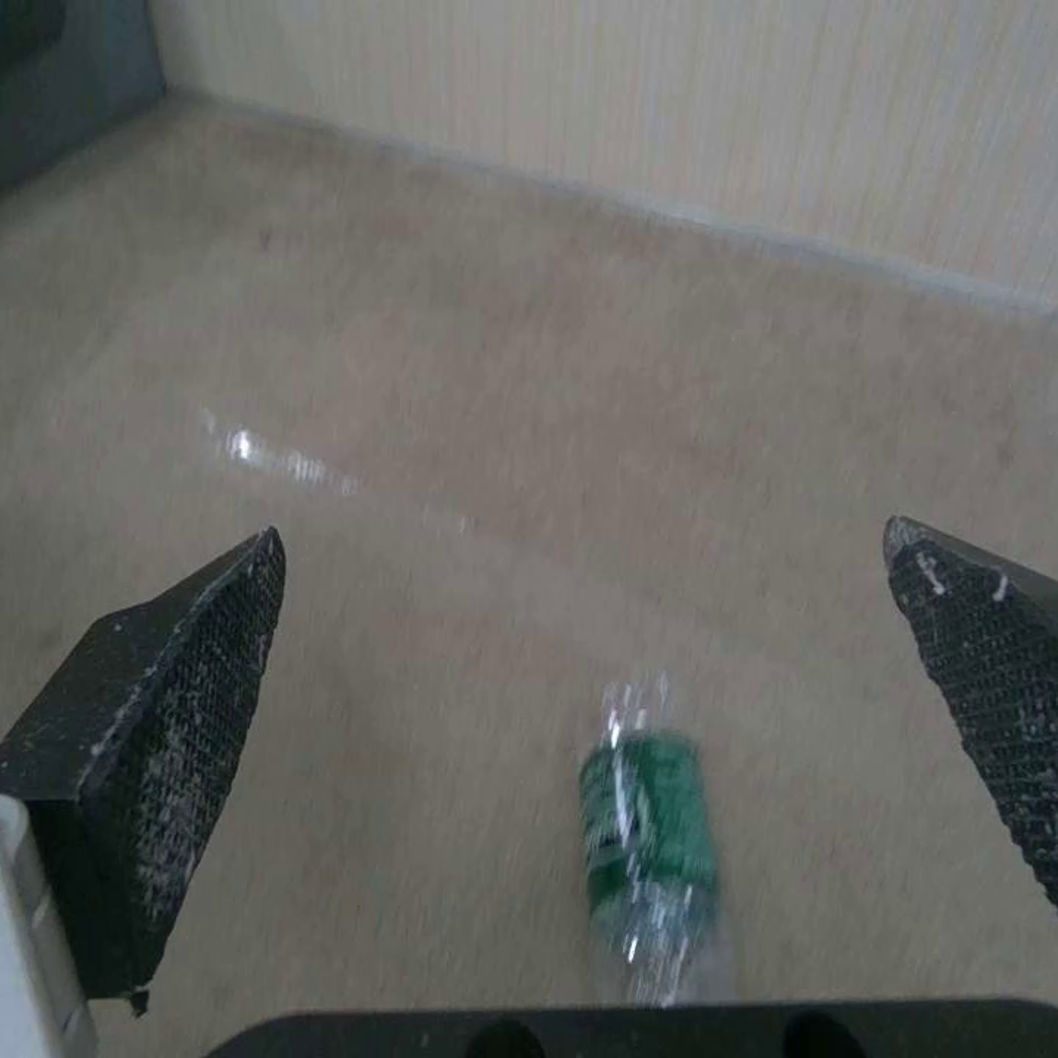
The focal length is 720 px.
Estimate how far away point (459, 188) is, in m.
0.670
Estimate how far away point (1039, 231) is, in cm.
57.8
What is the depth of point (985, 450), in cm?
47.3
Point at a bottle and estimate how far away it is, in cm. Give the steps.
Position in the image: (651, 864)
Opposite edges: (585, 847), (710, 835)
Size in the image = sqrt((710 - 585)^2 + (847 - 835)^2) = 126 px
True size: about 5.3 cm
Distance = focal length * true size / size in the image = 720 * 5.3 / 126 = 30.3 cm
